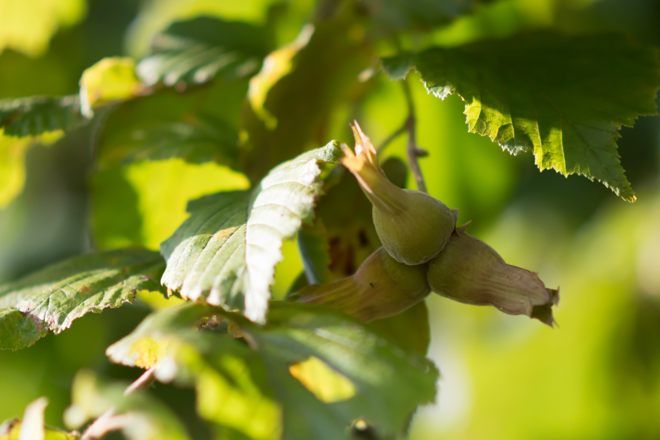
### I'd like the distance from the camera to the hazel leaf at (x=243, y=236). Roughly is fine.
0.16 m

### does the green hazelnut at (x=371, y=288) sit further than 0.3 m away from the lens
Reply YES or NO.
NO

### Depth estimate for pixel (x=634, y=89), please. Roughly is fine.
0.19 m

